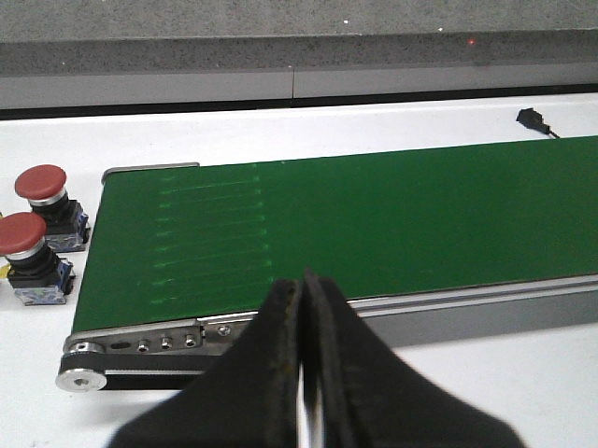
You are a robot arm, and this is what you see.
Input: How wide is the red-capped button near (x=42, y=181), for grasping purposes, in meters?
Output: 0.037m
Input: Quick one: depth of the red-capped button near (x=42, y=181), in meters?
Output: 0.363m
